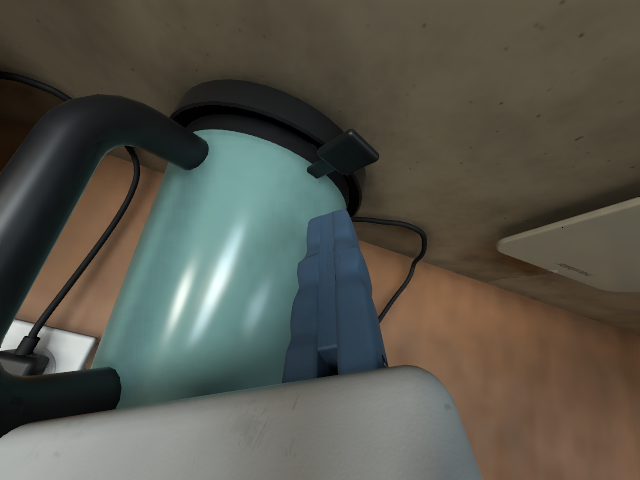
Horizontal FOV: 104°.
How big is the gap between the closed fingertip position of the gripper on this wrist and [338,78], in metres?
0.090

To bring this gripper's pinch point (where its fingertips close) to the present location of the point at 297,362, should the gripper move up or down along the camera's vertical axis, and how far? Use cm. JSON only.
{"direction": "down", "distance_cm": 3.9}

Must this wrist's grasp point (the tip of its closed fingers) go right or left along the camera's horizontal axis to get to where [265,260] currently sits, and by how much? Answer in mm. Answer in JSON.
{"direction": "left", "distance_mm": 39}

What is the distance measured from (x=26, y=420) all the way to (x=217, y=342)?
7.0cm

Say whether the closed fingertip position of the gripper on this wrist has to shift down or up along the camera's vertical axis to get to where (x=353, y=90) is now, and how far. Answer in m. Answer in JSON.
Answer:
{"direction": "up", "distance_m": 0.085}

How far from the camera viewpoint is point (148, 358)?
128mm

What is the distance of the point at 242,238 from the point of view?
147 millimetres

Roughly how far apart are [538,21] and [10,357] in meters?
0.420

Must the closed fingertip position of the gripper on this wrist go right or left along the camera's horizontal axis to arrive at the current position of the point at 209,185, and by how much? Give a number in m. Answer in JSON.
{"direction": "left", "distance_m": 0.074}

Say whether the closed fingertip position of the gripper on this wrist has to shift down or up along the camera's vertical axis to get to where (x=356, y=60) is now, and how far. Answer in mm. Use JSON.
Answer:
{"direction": "up", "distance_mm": 91}

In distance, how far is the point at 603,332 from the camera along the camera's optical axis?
0.441m

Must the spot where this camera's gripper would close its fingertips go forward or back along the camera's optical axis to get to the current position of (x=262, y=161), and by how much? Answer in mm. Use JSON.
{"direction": "forward", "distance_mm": 21}

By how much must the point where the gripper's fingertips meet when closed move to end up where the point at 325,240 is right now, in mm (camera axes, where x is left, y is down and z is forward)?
(4, 6, -25)

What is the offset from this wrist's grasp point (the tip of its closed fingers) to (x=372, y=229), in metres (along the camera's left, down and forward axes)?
(-0.062, -0.008, 0.186)

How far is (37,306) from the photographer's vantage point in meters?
0.255

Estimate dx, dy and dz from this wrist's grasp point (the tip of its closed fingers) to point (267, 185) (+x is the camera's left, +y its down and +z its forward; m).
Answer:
(0.039, -0.029, 0.020)

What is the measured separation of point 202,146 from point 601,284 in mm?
404

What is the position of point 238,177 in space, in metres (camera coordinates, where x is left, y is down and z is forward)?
(0.050, -0.038, 0.153)

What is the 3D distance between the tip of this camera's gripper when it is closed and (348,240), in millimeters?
31

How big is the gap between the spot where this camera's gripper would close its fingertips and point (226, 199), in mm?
66
